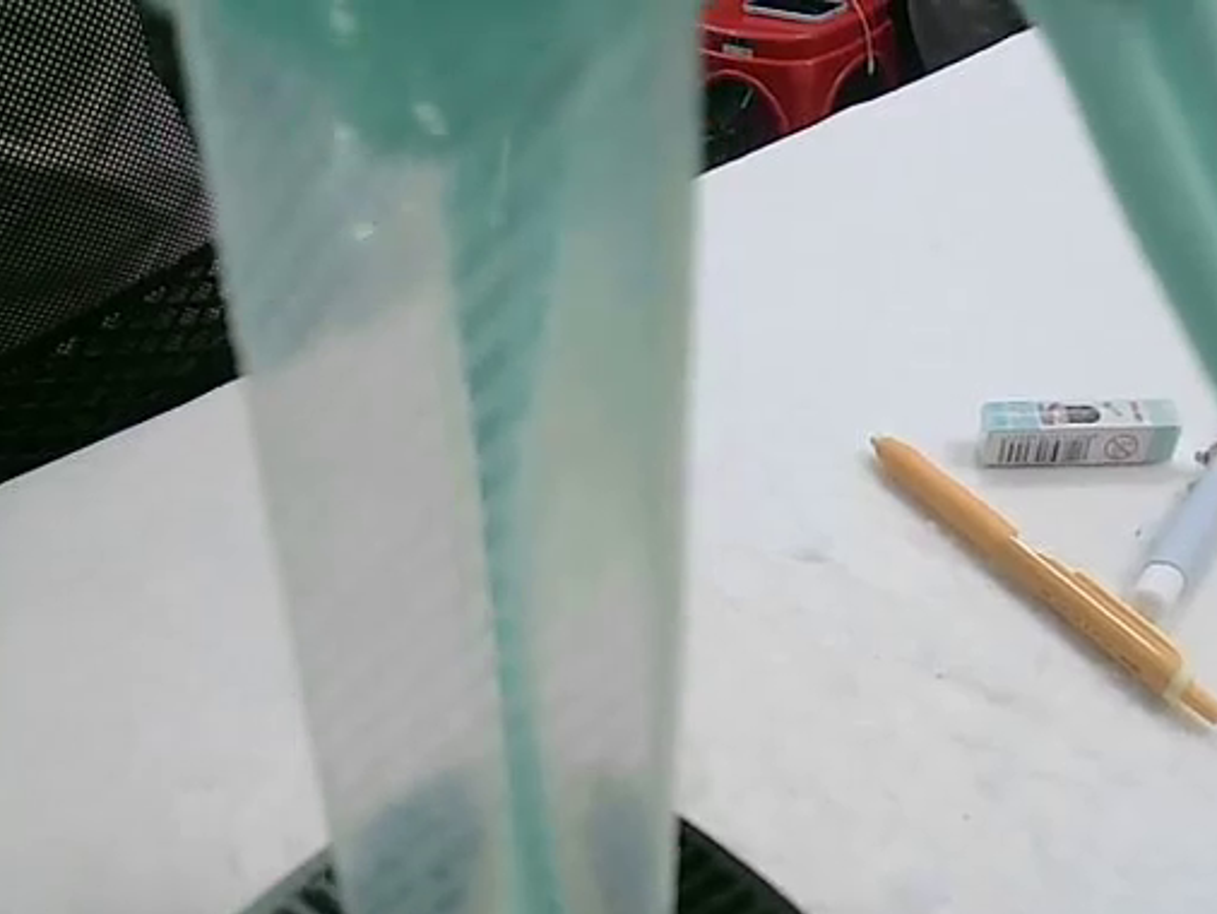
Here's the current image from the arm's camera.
To fit around the small teal-printed box, the fingers should spread 0.017 m.
The depth at the white-and-grey pen at (1191, 537) is 0.281 m.
